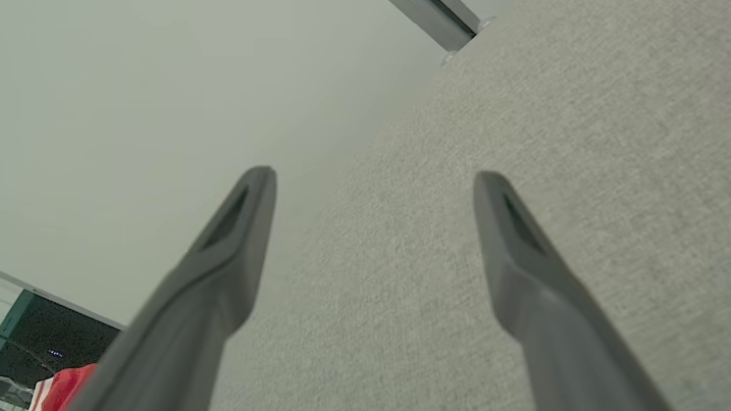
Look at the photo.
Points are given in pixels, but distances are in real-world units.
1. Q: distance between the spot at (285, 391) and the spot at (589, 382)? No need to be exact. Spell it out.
Eleven inches.
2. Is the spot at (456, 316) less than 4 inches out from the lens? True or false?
False.
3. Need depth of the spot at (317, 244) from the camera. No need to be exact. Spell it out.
Sixteen inches.
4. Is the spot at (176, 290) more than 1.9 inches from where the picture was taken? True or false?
True.
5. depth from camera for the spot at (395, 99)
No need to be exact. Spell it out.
Thirty inches.
